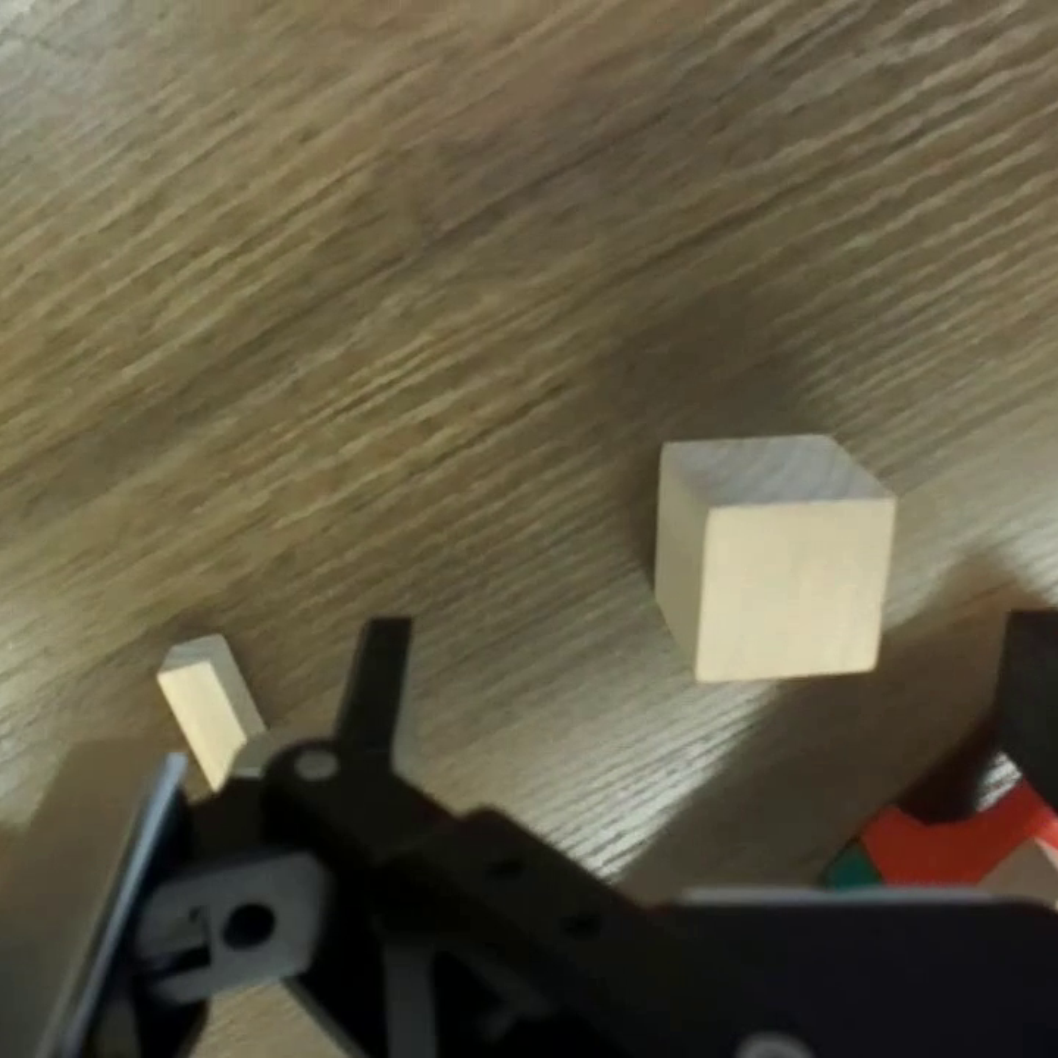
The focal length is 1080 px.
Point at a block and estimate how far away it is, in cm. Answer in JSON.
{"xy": [794, 589], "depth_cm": 16.3}
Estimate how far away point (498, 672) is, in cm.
20.0
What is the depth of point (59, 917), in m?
0.09
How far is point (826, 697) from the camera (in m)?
0.21
